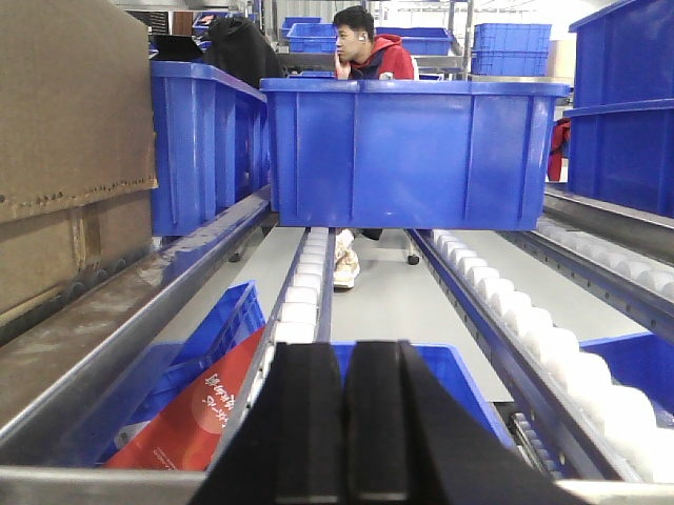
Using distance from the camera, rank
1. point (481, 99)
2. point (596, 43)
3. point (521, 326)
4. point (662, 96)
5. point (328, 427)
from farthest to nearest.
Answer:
point (596, 43) > point (662, 96) > point (481, 99) > point (521, 326) > point (328, 427)

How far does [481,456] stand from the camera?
73mm

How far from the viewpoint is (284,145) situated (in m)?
0.611

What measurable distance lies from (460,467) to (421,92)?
0.552 metres

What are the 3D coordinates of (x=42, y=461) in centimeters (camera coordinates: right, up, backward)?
(-10.8, -8.4, -19.3)

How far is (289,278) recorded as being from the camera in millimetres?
434

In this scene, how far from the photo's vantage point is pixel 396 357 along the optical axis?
10.5 cm

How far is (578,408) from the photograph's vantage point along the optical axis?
0.239m

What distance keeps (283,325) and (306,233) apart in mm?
291

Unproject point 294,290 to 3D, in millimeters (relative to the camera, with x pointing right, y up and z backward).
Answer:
(-31, -42, -398)

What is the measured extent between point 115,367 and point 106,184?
0.195m

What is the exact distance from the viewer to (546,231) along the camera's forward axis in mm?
663

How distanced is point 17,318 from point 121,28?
0.236 m

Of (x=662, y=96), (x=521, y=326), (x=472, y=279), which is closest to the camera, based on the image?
(x=521, y=326)

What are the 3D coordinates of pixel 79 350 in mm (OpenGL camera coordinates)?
(-114, -52, -234)

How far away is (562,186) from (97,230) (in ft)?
2.860

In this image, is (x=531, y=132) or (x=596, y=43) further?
(x=596, y=43)

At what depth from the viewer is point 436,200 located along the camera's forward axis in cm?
61.9

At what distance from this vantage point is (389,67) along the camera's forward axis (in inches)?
97.84

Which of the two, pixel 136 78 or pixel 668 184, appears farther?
pixel 668 184

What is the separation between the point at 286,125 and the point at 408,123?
0.140 metres

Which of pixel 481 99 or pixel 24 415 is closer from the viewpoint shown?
pixel 24 415

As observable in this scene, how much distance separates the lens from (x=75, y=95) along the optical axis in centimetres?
34.5
